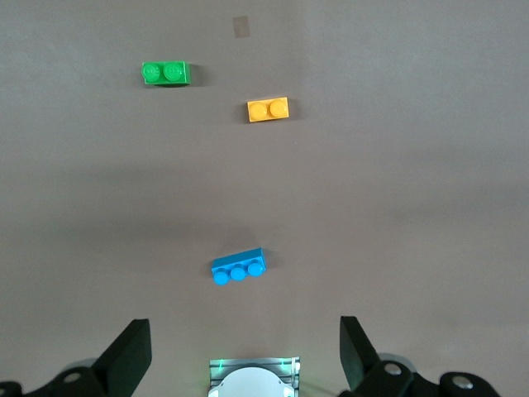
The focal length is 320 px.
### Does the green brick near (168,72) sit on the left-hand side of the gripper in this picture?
yes

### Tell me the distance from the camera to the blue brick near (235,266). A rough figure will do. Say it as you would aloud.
five hundred seventy-seven millimetres

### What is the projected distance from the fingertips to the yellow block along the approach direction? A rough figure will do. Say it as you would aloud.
three hundred fifty millimetres

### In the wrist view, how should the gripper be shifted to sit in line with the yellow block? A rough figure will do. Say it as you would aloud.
right: eight millimetres / up: one hundred seventy-six millimetres

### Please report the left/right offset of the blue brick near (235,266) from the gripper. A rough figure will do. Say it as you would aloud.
left: forty-six millimetres

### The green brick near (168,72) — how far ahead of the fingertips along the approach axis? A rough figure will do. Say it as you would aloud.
three hundred twenty-five millimetres

